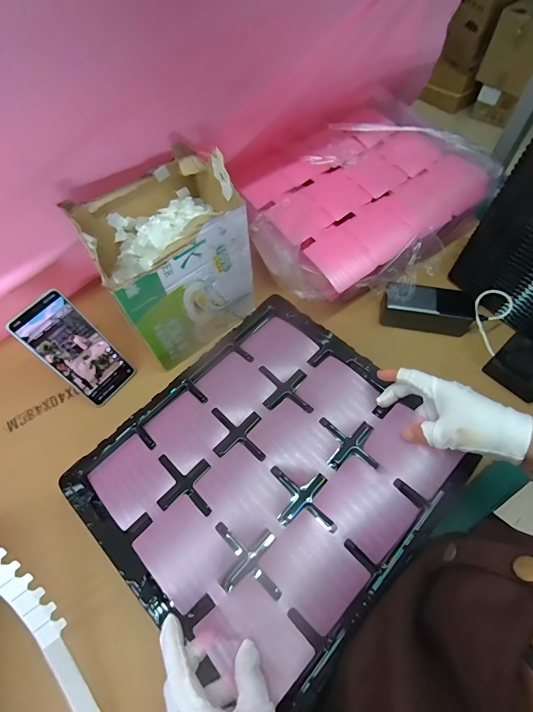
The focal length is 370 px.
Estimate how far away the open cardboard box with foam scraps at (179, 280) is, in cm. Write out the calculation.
Edges: (140, 178), (227, 331)
True size across the view ≈ 24.9 cm
Apparent size = √((227 − 140)² + (331 − 178)²) = 176 px
Depth = focal length × true size ÷ apparent size = 370 × 24.9 ÷ 176 = 52.3 cm
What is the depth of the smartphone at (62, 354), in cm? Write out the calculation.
Edges: (29, 306), (115, 392)
True size across the view ≈ 17.2 cm
Apparent size = √((115 − 29)² + (392 − 306)²) = 122 px
Depth = focal length × true size ÷ apparent size = 370 × 17.2 ÷ 122 = 52.2 cm
